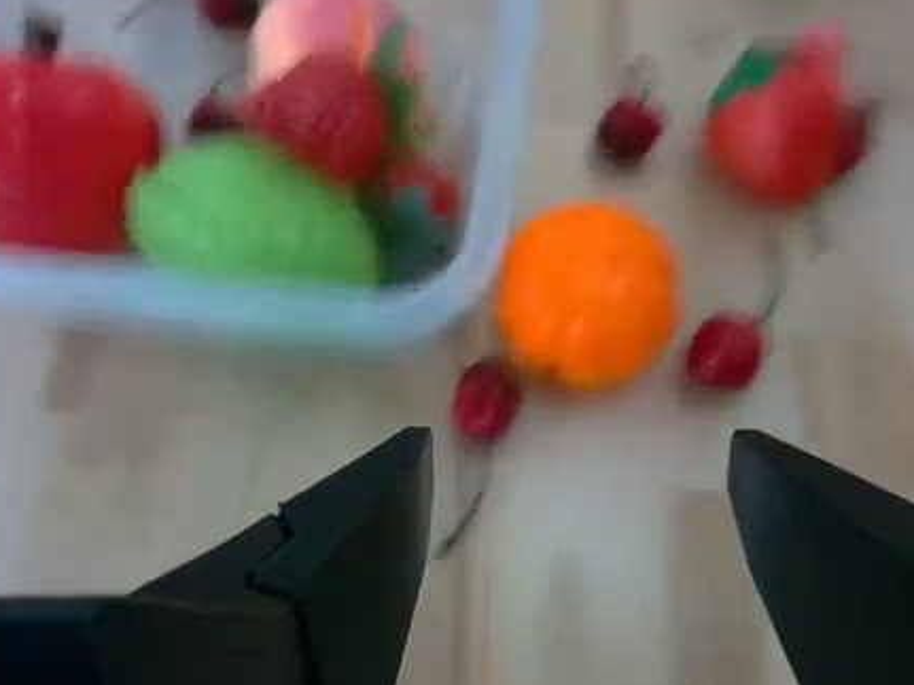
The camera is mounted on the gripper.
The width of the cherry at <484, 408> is 1.8 cm.
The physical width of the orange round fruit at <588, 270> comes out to 4.8 cm.
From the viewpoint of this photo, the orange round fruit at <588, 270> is 18.2 cm away.
